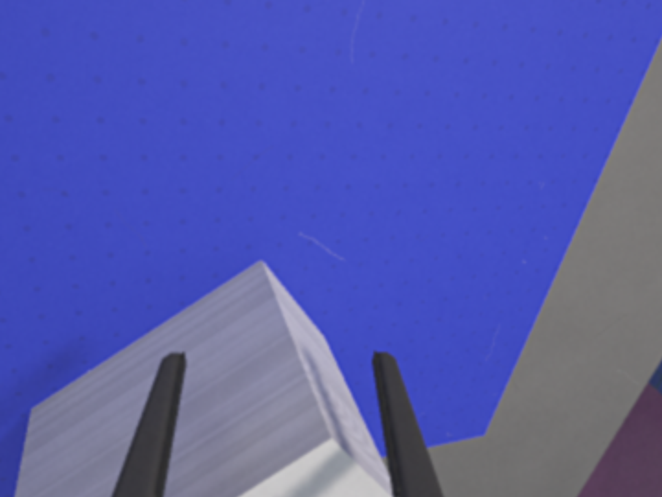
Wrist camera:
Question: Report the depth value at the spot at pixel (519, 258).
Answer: 23.9 cm.

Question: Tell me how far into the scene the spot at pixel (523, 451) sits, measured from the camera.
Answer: 34.7 cm.

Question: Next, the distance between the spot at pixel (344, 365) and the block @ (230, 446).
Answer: 10.4 cm.

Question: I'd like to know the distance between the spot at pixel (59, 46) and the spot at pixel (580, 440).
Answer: 39.0 cm.

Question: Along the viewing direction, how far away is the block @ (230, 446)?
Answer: 14.0 cm.

